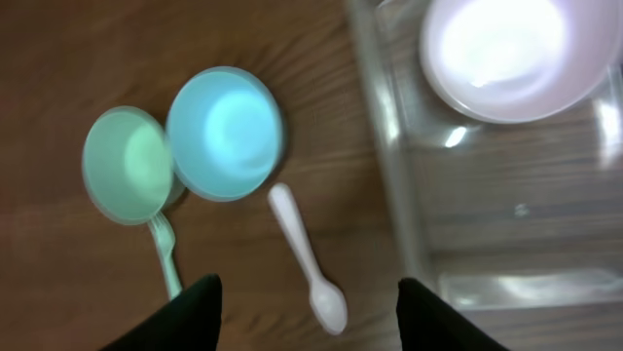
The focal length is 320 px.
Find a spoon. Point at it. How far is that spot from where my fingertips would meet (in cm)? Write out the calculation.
Where the fingertips would meet: at (309, 288), depth ≈ 9.5 cm
Spoon: at (327, 301), depth ≈ 32.2 cm
Ahead = object depth - fingertip depth = 32.2 - 9.5 = 22.7 cm
Right of the fingertips ≈ 1.7 cm
Down from the fingertips ≈ 9.4 cm
Straight-line distance = sqrt(ahead^2 + right^2 + down^2) = sqrt(22.7^2 + 1.7^2 + 9.4^2) = 24.6 cm
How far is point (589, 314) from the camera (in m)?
0.258
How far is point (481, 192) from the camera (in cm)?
27.3
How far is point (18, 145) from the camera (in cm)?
44.2
